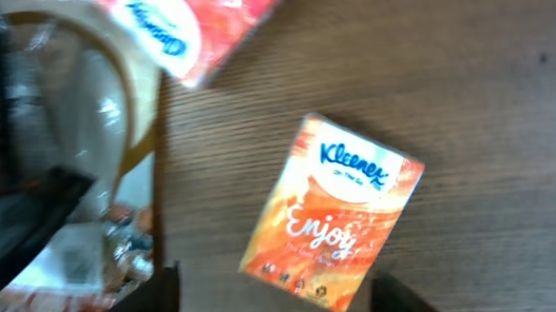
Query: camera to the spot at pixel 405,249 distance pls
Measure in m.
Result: 0.166
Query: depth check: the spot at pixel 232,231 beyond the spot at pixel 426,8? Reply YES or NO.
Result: YES
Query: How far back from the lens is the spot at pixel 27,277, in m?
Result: 0.165
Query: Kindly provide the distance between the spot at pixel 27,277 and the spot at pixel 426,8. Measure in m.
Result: 0.226
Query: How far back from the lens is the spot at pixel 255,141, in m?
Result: 0.167
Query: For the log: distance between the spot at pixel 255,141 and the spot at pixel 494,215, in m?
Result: 0.117
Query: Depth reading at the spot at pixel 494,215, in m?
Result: 0.160
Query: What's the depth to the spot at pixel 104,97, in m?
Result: 0.158
